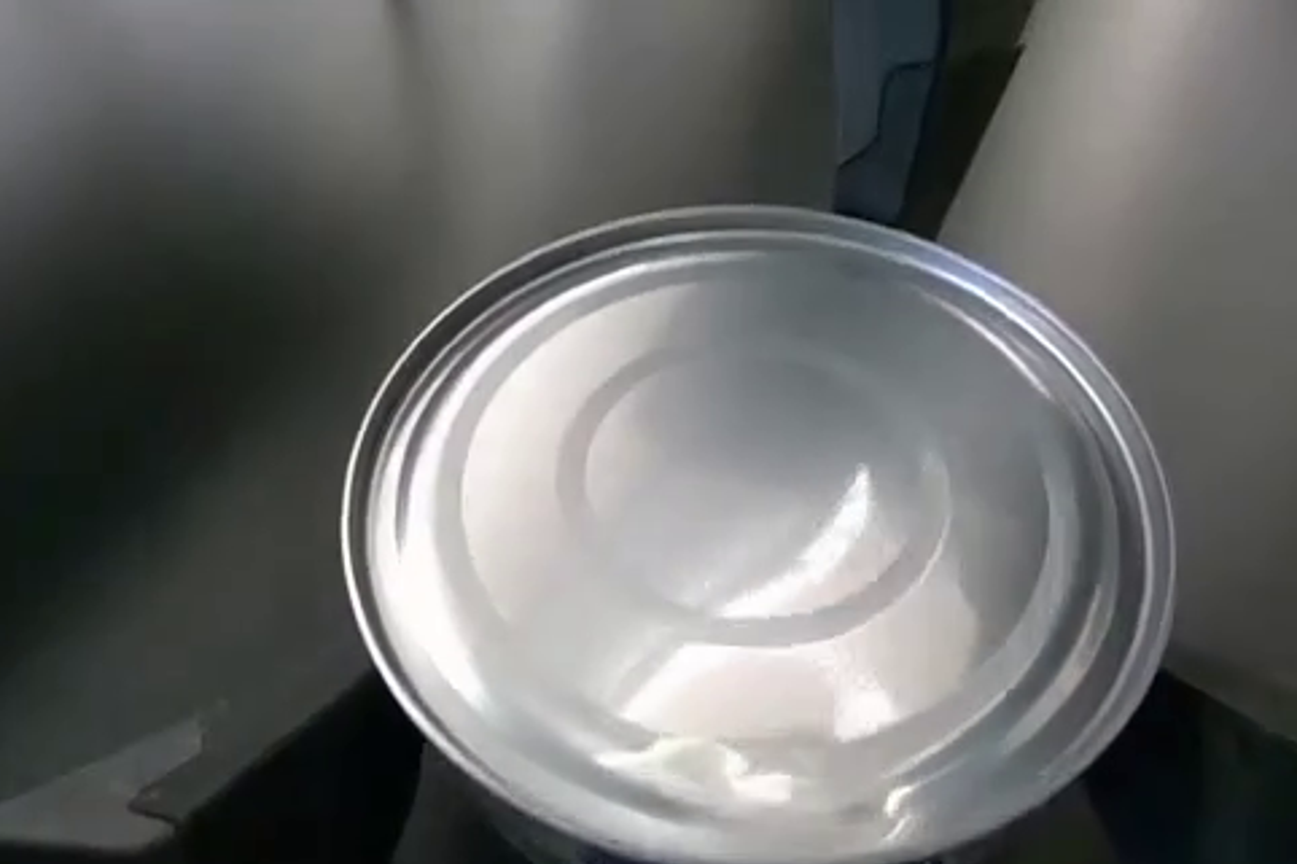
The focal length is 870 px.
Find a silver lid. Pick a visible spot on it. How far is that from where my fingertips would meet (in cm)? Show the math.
Where the fingertips would meet: pixel (750, 645), depth ≈ 11.0 cm
Silver lid: pixel (760, 515), depth ≈ 9.0 cm
Forward = object depth - fingertip depth = 9.0 - 11.0 = -2.0 cm
Right of the fingertips ≈ -0.1 cm
Down from the fingertips ≈ -1.7 cm
Straight-line distance = √(forward² + right² + down²) = √((-2.0)² + (-0.1)² + (-1.7)²) = 2.6 cm
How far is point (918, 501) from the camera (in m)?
0.090
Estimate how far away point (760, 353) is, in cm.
10.1
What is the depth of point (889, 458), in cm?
9.3
